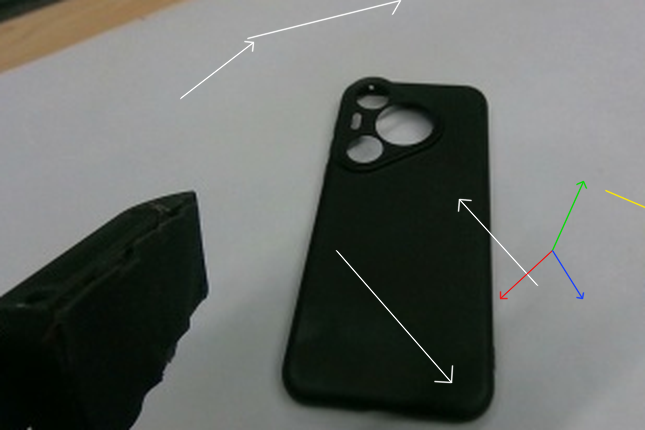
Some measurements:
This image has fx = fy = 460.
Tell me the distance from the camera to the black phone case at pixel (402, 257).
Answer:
189 mm
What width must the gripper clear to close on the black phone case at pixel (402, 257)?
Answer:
77 mm
